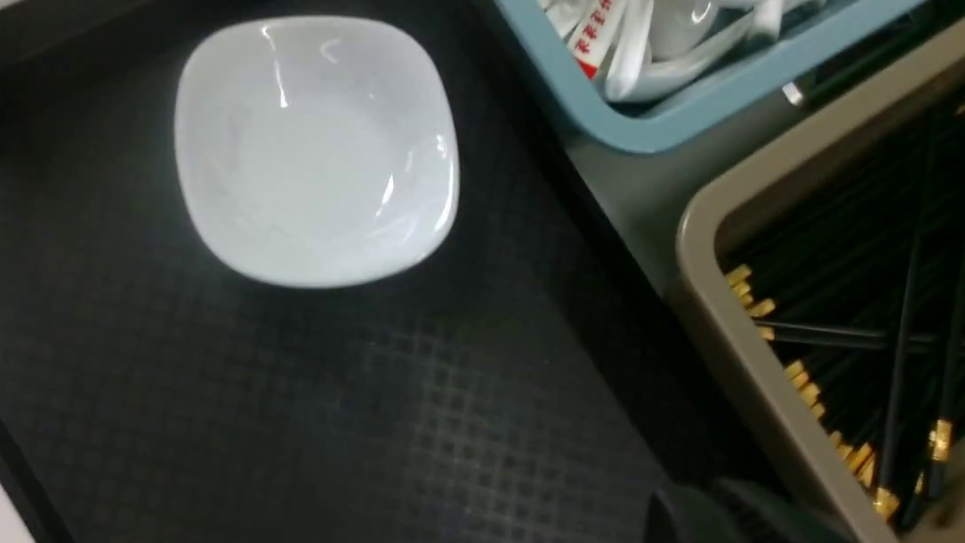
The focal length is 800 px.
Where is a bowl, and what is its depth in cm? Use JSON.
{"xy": [320, 172], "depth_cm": 39.1}
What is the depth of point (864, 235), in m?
0.419
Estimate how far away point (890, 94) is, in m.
0.343
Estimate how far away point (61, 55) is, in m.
0.377
